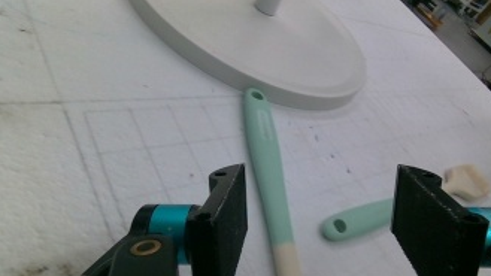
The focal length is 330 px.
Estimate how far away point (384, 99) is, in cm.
30.6
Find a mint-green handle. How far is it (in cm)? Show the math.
Pixel: (257, 115)
Opposite edges: (254, 169), (280, 163)
Size in the image = sqrt((280 - 254)^2 + (169 - 163)^2) = 27 px
Real size: about 1.5 cm
Distance = focal length * real size / size in the image = 330 * 1.5 / 27 = 18.3 cm
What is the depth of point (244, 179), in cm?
10.8
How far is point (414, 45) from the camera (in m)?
0.465
